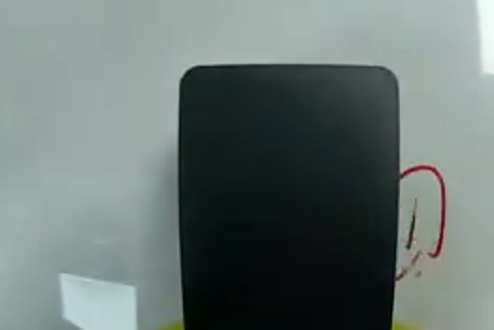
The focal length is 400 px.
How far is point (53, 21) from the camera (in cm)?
14.4
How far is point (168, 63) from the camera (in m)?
0.14
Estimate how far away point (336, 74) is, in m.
0.08
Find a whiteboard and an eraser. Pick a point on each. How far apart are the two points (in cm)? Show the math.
Whiteboard: pixel (121, 6), depth ≈ 13.9 cm
Eraser: pixel (287, 270), depth ≈ 8.5 cm
Difference in the image plane ≈ 10.9 cm
Depth difference = 13.9 - 8.5 = 5.4 cm
Distance = sqrt(difference in the image plane^2 + depth difference^2) = sqrt(10.9^2 + 5.4^2) = 12.2 cm
